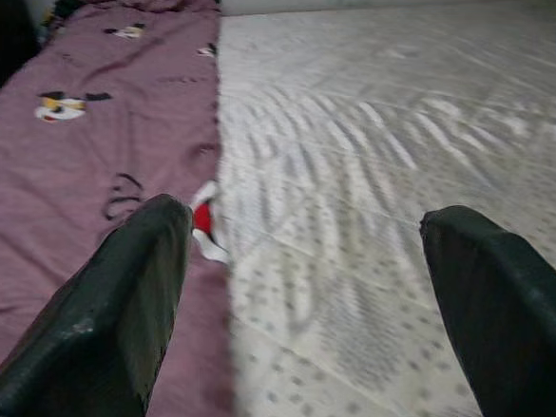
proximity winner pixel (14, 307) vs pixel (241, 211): Pixel (14, 307)
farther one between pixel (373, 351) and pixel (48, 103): Pixel (48, 103)
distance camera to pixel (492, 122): 61.8 cm
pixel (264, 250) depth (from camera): 40.1 cm
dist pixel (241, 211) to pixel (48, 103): 47.7 cm
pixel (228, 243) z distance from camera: 40.8 cm
